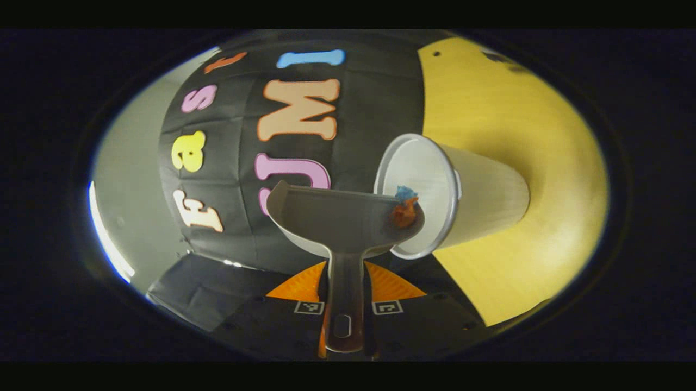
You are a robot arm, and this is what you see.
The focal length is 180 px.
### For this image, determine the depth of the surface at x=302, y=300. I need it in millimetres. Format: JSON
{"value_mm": 75}

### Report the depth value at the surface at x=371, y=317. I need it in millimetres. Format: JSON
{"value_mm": 56}

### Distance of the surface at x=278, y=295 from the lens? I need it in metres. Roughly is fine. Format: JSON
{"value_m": 0.08}

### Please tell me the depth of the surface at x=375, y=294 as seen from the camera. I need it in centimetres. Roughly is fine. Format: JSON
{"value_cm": 8}

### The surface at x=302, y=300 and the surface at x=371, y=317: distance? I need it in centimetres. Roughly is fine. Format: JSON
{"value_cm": 4}

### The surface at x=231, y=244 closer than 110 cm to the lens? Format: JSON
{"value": true}

